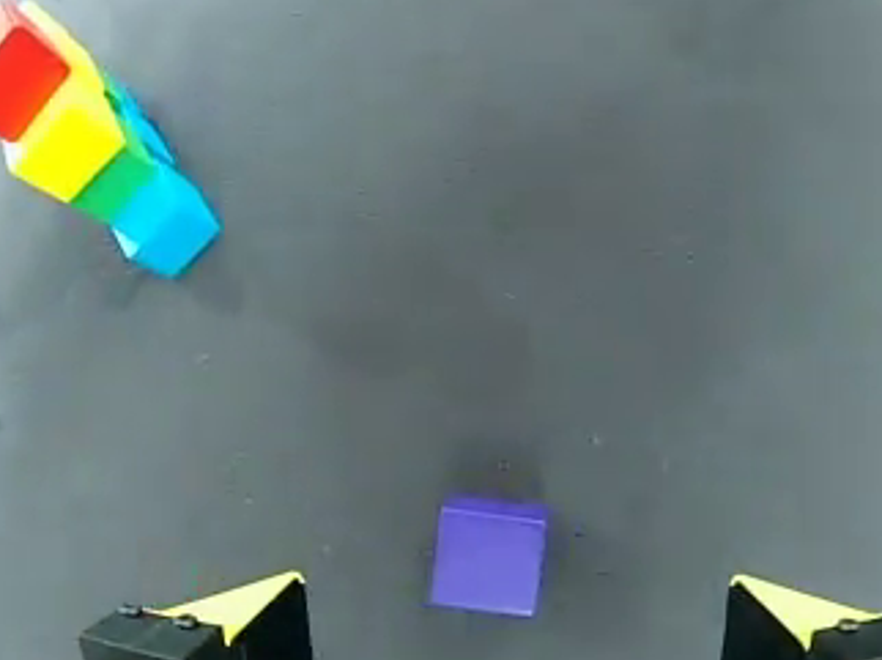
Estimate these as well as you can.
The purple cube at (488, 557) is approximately 3.2cm in width.
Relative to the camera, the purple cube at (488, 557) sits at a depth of 15.8cm.
